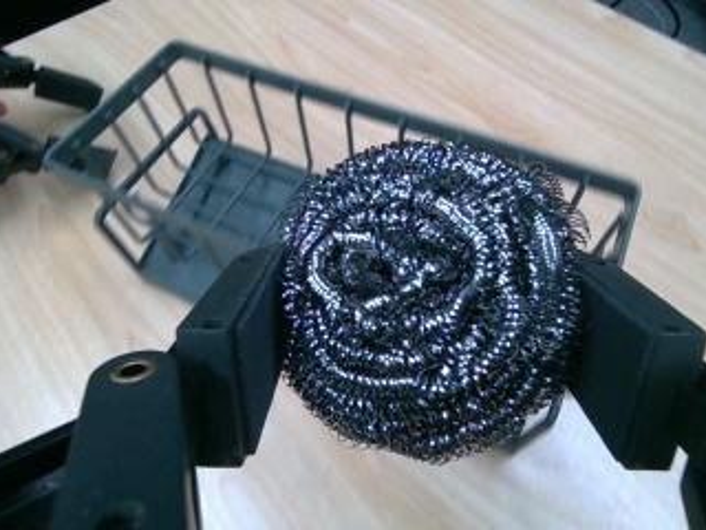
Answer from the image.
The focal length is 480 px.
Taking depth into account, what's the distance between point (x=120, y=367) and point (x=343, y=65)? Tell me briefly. Going straight from point (x=120, y=367) to point (x=343, y=65) covers 36.2 centimetres.
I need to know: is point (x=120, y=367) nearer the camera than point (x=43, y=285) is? yes
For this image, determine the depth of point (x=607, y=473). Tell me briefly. Looking through the camera, point (x=607, y=473) is about 22.0 centimetres away.
